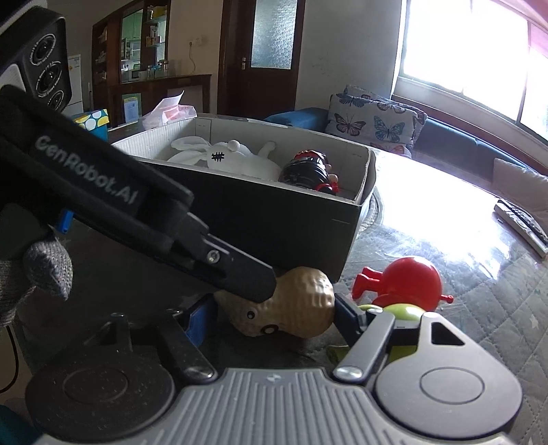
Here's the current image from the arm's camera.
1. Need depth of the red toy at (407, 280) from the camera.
Roughly 15.3 centimetres.
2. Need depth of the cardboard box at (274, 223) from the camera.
Roughly 18.7 centimetres.
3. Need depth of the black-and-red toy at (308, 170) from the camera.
Roughly 24.9 centimetres.
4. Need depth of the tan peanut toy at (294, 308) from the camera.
Roughly 12.5 centimetres.
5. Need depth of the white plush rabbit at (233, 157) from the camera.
Roughly 29.7 centimetres.
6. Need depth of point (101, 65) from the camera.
Roughly 277.8 centimetres.
